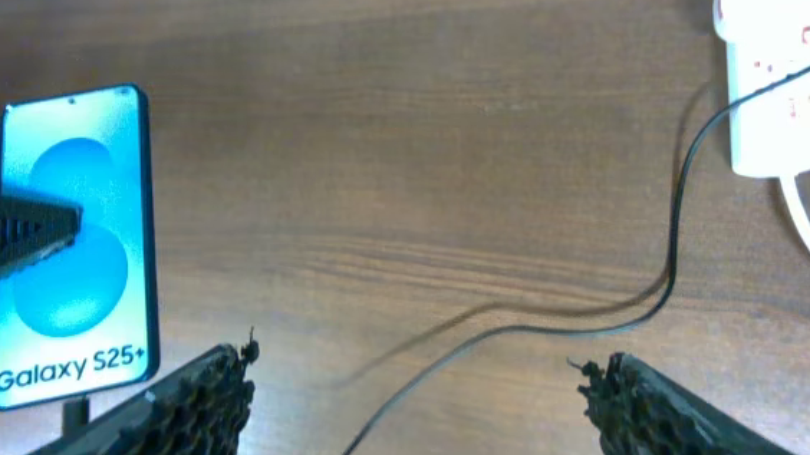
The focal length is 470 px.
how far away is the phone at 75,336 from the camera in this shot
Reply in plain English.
The z-distance from the camera to the phone at 75,336 is 21.9 cm.

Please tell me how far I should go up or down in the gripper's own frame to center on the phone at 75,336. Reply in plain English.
The up/down offset of the phone at 75,336 from the tool axis, in the gripper's own frame, is 7.9 cm down.

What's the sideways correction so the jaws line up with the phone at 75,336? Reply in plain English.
For the fingers to line up with the phone at 75,336, the hand should shift 16.7 cm left.

